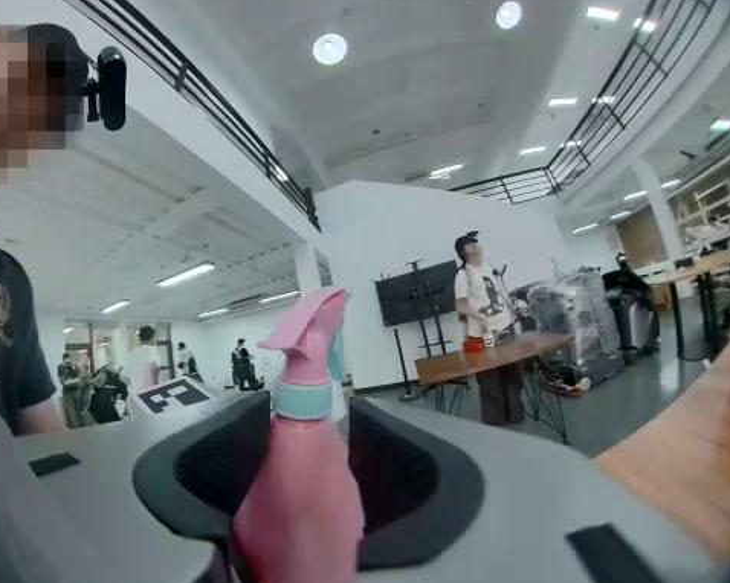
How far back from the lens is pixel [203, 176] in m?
That's 1.22 meters.
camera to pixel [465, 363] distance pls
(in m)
Roughly 1.44 meters from the viewpoint.
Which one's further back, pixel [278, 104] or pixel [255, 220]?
Pixel [278, 104] is further.
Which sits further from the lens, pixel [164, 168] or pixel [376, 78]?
I think pixel [376, 78].
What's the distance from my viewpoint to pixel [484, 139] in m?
Looks like 5.25 meters.
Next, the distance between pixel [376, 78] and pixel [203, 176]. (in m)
Best guess: 3.95 meters.
